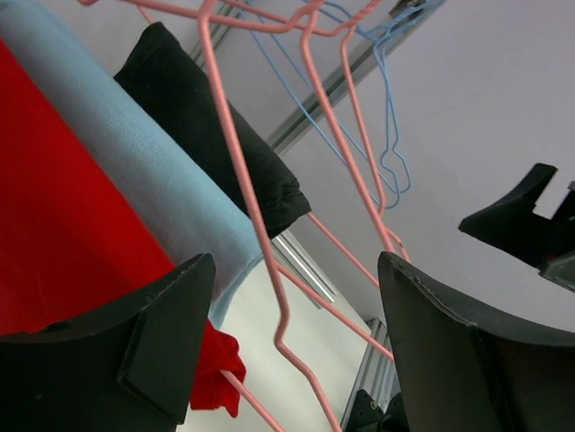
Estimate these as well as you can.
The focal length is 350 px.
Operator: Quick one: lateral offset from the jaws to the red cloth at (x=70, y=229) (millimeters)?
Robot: left 122 millimeters
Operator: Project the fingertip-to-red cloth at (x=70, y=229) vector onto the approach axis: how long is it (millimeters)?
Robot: 35 millimeters
